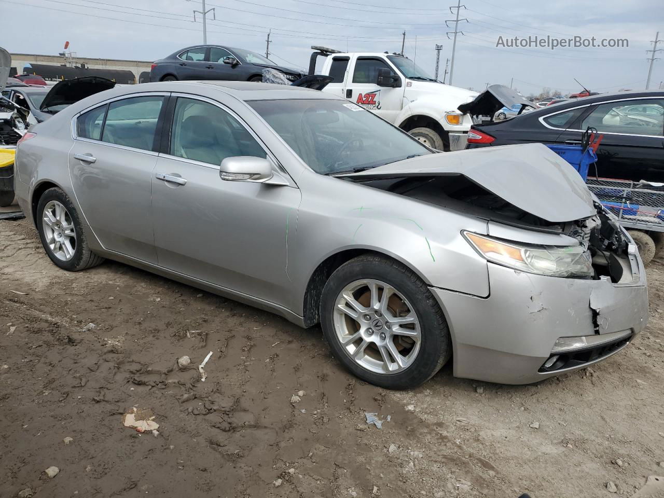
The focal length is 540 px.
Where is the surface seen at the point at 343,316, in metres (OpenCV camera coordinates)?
(0.07, 0.39, 3.12)

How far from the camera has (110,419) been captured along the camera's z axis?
2754mm

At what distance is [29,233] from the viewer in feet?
20.0

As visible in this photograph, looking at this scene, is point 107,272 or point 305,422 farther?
point 107,272

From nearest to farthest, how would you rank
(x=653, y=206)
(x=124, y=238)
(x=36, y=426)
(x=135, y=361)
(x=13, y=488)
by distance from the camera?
(x=13, y=488), (x=36, y=426), (x=135, y=361), (x=124, y=238), (x=653, y=206)

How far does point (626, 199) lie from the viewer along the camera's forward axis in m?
5.40

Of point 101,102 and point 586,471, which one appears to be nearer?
point 586,471

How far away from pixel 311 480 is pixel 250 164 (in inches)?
67.8

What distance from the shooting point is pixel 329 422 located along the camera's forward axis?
2.79 meters

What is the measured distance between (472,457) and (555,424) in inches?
22.9

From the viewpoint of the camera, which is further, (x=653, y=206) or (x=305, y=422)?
(x=653, y=206)

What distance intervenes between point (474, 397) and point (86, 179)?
10.9 ft

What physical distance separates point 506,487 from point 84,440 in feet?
6.48

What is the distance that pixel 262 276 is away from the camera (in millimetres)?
3408

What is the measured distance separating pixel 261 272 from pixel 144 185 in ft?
3.82

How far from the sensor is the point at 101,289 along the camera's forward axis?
4.47 metres

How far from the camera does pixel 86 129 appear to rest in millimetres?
4449

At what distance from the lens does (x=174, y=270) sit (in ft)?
12.9

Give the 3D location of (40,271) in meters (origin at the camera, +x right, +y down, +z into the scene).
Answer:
(-2.65, 0.21, 4.87)

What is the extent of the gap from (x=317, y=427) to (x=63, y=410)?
4.42 feet

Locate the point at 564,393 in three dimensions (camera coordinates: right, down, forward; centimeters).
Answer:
(134, 84, 309)

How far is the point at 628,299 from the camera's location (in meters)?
2.89

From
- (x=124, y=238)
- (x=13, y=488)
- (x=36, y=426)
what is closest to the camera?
(x=13, y=488)
